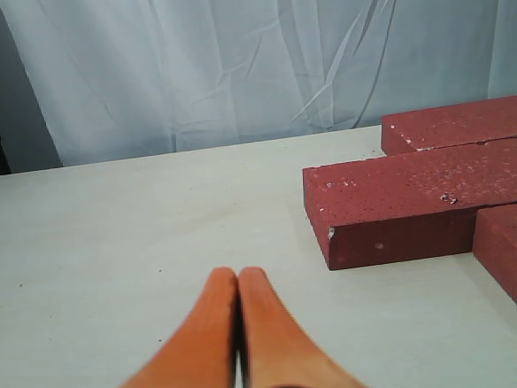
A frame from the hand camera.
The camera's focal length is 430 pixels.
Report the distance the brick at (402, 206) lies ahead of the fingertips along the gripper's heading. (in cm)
27 centimetres
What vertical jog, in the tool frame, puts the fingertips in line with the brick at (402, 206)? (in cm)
down by 9 centimetres
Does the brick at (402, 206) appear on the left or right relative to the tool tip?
right
